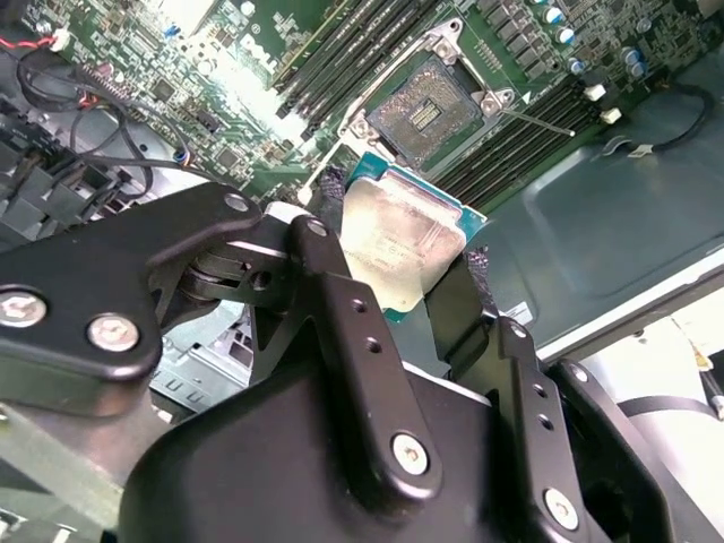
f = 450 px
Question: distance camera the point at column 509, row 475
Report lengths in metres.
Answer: 0.073 metres

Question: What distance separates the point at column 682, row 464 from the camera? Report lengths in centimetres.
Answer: 31.5 centimetres

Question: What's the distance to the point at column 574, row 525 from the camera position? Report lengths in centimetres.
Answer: 6.5 centimetres

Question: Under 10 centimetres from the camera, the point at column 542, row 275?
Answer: no

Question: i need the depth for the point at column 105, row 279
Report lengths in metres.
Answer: 0.068 metres

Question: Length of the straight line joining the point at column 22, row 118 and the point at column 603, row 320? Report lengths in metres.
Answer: 0.314 metres

